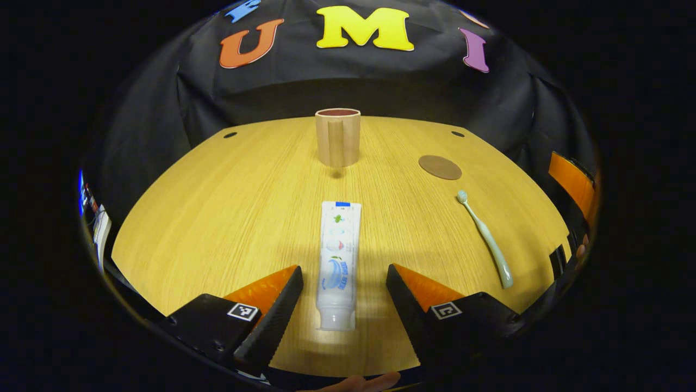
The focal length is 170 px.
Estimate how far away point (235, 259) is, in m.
0.156
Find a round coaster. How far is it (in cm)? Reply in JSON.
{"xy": [436, 165], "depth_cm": 30.7}
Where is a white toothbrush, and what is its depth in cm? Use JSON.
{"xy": [486, 237], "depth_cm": 16.5}
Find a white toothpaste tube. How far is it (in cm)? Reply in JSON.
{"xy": [337, 297], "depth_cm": 12.1}
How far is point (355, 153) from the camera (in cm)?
29.2
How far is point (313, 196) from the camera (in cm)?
23.9
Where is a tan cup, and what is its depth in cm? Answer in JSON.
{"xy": [337, 120], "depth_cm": 22.5}
